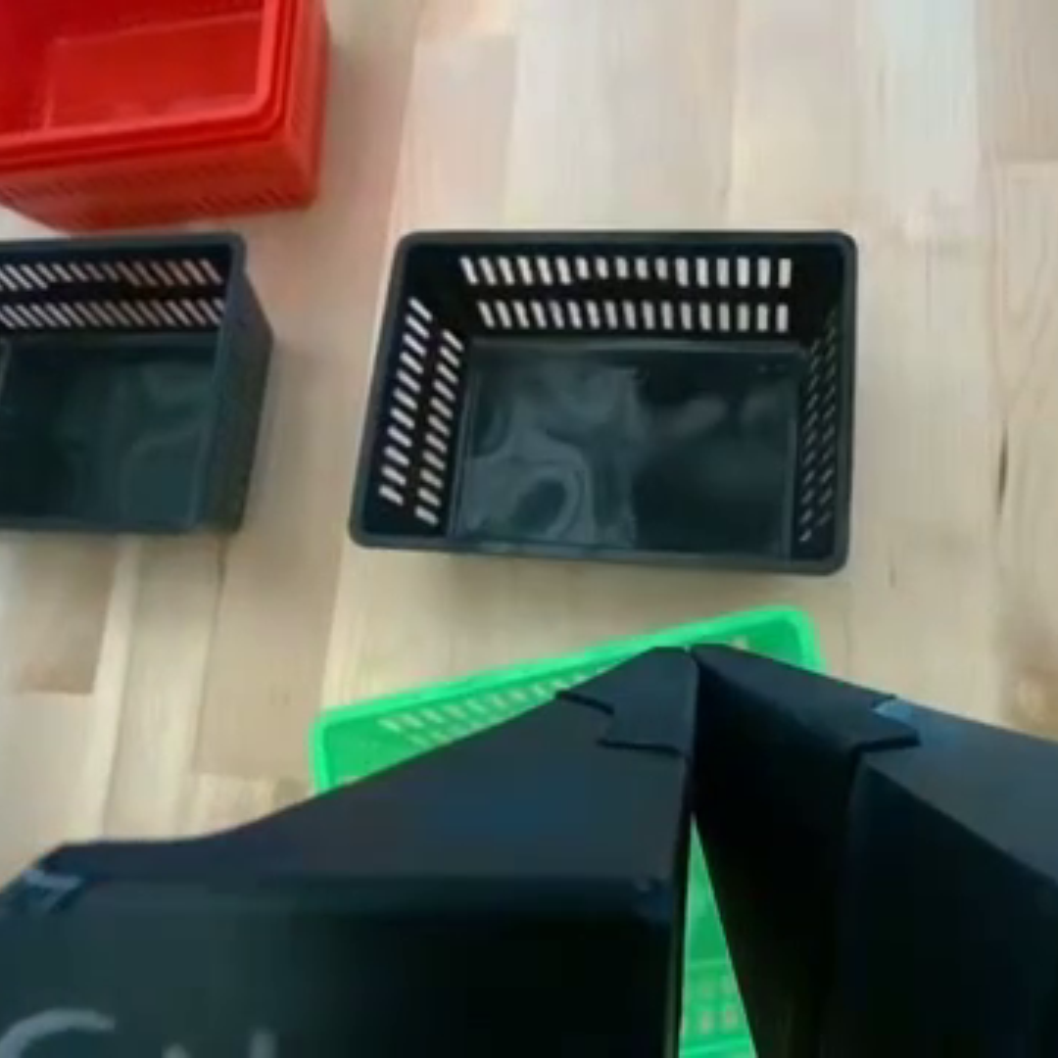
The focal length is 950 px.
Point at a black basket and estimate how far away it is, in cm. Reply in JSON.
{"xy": [51, 395], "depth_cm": 40.7}
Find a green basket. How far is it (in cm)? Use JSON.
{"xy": [365, 736], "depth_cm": 26.4}
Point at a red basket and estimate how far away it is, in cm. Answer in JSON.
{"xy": [66, 98], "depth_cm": 41.4}
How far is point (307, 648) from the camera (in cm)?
33.8
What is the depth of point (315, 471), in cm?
36.4
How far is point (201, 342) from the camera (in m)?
0.400
